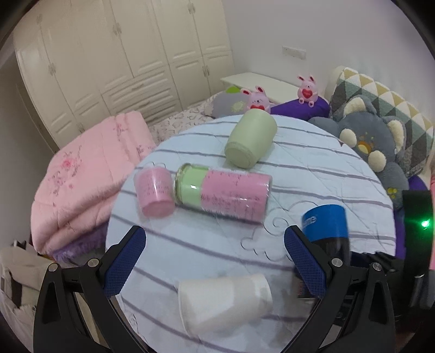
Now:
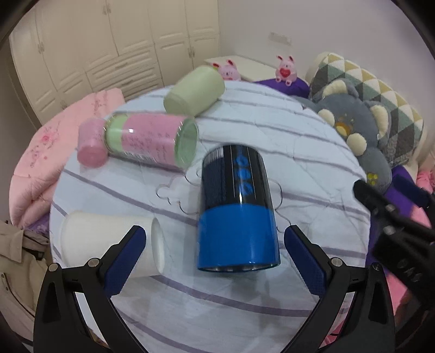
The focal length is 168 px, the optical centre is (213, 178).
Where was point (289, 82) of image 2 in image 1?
[311, 103]
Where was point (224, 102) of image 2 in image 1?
[276, 144]
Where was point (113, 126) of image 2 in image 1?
[186, 181]
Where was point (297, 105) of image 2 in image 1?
[335, 141]
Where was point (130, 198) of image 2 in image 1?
[216, 252]
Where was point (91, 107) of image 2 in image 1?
[114, 133]
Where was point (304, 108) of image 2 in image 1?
[341, 144]
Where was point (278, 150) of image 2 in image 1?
[331, 195]
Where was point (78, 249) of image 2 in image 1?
[207, 318]
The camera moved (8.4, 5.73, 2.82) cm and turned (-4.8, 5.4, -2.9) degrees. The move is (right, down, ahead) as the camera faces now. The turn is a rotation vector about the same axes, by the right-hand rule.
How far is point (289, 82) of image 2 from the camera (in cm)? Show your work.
Same point in image 1: (311, 103)
Lens distortion: too large to triangulate
Estimated depth: about 66.8 cm
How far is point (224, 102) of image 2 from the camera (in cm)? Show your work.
Same point in image 1: (276, 144)
Lens distortion: too large to triangulate
Estimated depth: about 31.3 cm
